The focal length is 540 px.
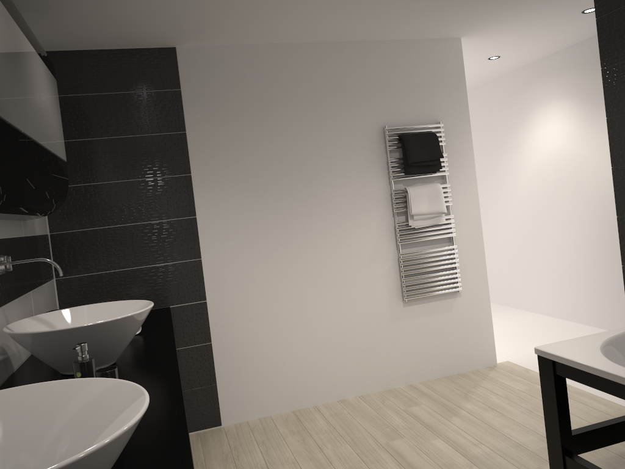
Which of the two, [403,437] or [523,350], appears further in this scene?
[523,350]

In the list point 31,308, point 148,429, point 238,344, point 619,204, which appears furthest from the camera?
point 238,344

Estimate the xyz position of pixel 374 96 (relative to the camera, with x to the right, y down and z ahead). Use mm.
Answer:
(450, -870, 3927)

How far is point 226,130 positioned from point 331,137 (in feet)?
2.41

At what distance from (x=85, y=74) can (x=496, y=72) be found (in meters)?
4.01

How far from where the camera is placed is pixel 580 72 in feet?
15.5

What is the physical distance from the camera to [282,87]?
12.3 ft

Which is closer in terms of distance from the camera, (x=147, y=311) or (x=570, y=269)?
(x=147, y=311)

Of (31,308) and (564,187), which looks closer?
(31,308)

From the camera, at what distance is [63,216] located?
3344mm

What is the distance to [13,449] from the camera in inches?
44.3

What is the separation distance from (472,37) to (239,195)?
218cm

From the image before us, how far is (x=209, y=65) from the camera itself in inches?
142

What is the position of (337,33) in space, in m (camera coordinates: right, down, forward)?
(0.17, -1.24, 3.67)

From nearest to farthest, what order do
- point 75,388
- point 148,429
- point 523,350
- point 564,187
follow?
point 75,388
point 148,429
point 523,350
point 564,187

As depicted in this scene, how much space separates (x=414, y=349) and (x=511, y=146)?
2808 mm

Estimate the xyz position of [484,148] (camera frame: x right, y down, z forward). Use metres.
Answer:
(1.97, -0.79, 6.19)

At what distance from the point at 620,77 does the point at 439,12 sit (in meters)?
1.16

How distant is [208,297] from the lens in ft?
11.7

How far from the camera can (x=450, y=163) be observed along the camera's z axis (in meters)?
4.09

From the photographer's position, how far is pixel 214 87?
361 centimetres

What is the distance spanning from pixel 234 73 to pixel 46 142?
173cm

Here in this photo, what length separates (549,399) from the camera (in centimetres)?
228
